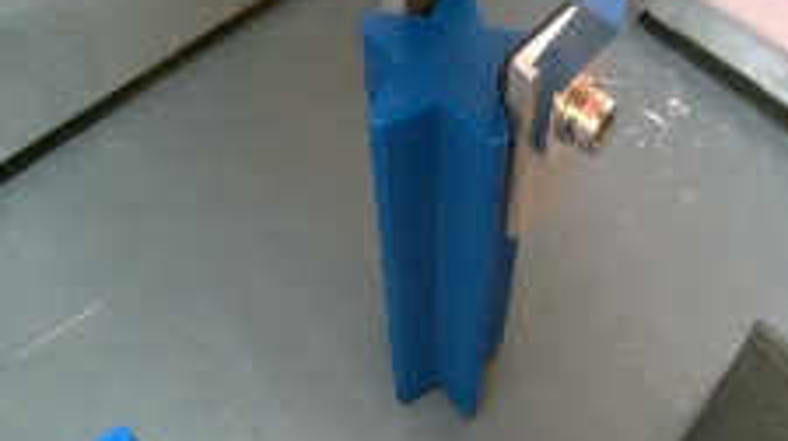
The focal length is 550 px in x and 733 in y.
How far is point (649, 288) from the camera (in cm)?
22.0
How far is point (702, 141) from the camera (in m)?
0.258
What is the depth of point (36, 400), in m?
0.189
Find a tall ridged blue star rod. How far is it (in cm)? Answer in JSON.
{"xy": [439, 134], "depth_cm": 13.1}
